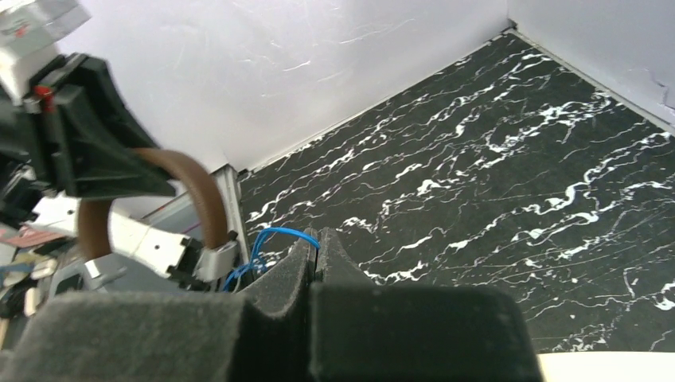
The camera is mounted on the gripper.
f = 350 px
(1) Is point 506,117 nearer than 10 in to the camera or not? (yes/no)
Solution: no
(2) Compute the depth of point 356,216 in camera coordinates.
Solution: 63.7 cm
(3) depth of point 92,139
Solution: 25.7 cm
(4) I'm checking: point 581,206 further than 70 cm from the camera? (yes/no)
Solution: no
